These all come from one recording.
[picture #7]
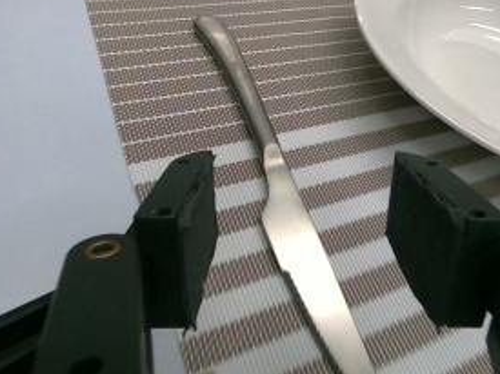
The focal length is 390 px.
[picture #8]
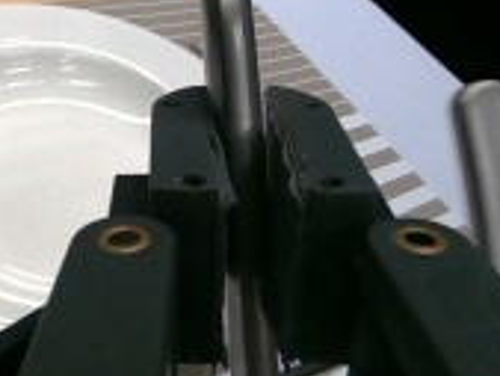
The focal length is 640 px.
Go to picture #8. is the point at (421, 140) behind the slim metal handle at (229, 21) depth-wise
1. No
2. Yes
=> 2
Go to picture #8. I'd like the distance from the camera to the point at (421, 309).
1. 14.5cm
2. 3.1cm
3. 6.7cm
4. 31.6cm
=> 3
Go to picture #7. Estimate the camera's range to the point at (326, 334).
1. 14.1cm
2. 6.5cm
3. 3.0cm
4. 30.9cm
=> 1
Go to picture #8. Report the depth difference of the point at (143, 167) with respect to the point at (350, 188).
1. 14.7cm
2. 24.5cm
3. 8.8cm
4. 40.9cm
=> 2
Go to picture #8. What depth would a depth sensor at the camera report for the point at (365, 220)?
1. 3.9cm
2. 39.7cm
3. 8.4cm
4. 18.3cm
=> 3
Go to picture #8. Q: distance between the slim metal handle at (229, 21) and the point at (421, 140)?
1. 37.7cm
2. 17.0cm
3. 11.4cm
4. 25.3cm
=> 1
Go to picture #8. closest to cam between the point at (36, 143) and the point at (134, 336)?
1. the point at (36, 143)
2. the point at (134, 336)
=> 2
